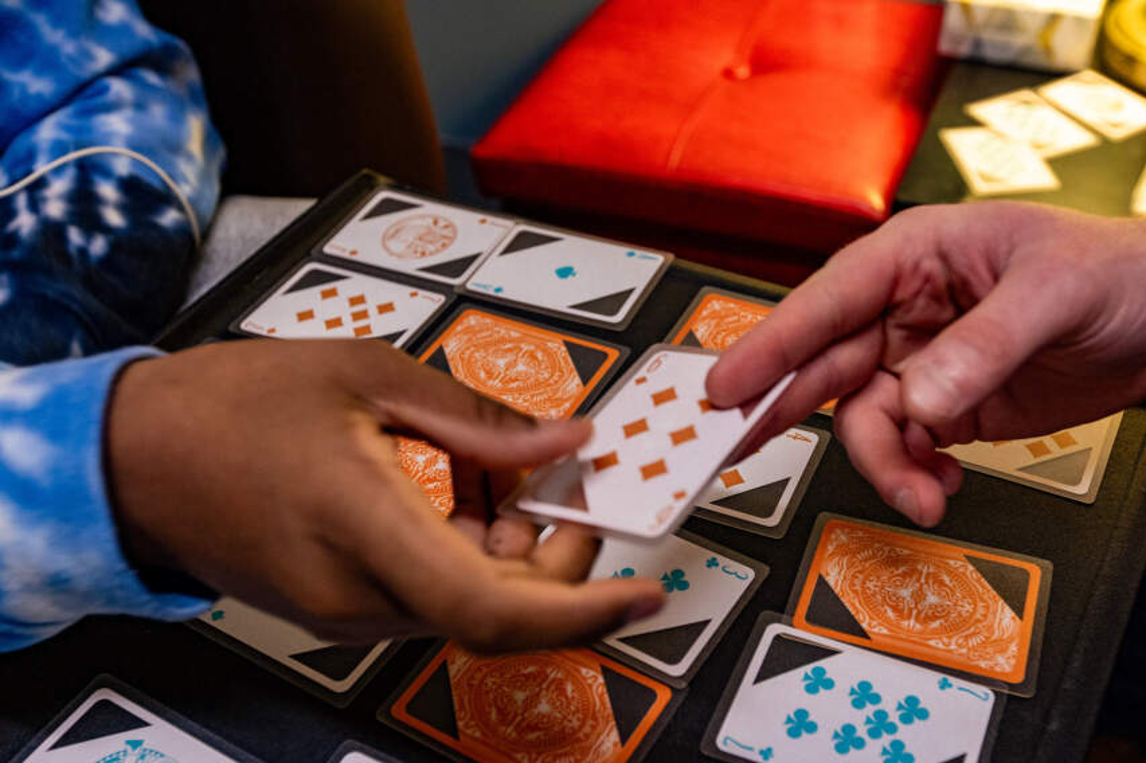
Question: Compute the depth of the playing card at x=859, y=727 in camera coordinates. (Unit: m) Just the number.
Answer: 0.411

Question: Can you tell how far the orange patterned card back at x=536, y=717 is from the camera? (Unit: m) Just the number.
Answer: 0.417

